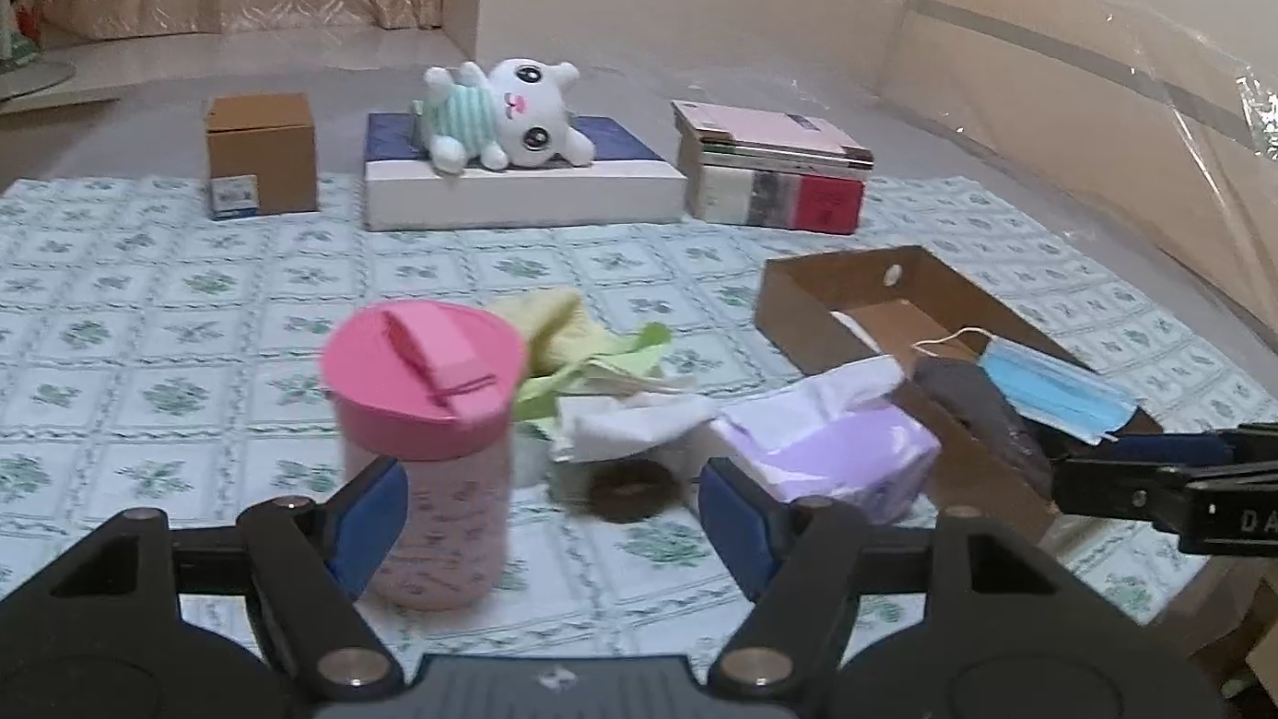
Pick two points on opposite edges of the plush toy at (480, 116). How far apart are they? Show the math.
True size: about 16.4 cm
Endpoints: (416, 121), (570, 111)
Apparent size = sqrt((570 - 416)^2 + (121 - 111)^2) = 154 px
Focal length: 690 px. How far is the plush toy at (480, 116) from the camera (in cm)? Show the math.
Distance from the camera = focal length * true size / apparent size = 690 * 16.4 / 154 = 73.5 cm
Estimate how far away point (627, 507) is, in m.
0.396
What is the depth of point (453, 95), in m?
0.684
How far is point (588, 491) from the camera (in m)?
0.405
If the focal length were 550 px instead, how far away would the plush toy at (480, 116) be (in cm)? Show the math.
Distance from the camera = focal length * true size / apparent size = 550 * 16.4 / 154 = 58.6 cm
